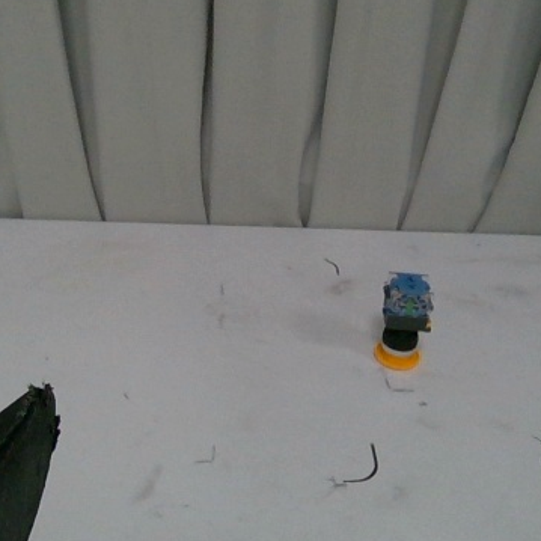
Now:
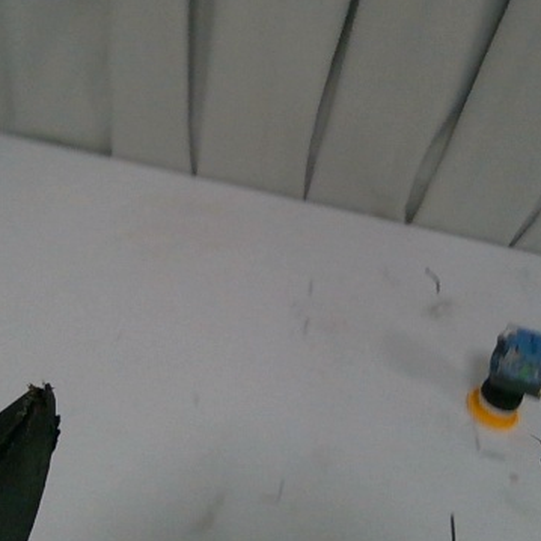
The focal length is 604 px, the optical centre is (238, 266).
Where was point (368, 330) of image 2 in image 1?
[278, 315]
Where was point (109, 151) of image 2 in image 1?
[20, 213]
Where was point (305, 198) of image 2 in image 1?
[208, 222]
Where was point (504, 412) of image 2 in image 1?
[406, 352]
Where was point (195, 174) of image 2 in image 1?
[104, 218]
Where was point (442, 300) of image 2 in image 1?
[342, 280]
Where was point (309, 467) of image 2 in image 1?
[238, 431]
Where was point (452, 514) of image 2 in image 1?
[372, 443]
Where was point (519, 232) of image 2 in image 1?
[401, 215]
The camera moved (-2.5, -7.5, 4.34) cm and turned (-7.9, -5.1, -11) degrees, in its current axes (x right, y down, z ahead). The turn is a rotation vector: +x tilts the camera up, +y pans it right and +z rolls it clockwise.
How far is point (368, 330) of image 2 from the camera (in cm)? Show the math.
Match in image 1: (278, 315)
Lens distortion: small
Without the rotation = (278, 315) rotated by (7.9, 5.1, 11) degrees = (330, 244)
Disparity in y = 244 - 330 = -86 px
Pixels from centre = 244 - 266 = -22 px
Depth = (focal length · move down - pixels from centre · move ahead) / disparity = (604 · (-7.5) - (-22) · 4.34) / (-86) = (-4530 - (-95.48)) / (-86) = -4434.52 / (-86) = 51.6 cm
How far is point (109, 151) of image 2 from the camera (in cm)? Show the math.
Match in image 1: (20, 213)
Lens distortion: small
Without the rotation = (20, 213) rotated by (7.9, 5.1, 11) degrees = (96, 95)
Disparity in y = 95 - 151 = -56 px
Pixels from centre = 95 - 266 = -171 px
Depth = (focal length · move down - pixels from centre · move ahead) / disparity = (604 · (-7.5) - (-171) · 4.34) / (-56) = (-4530 - (-742.14)) / (-56) = -3787.86 / (-56) = 67.6 cm
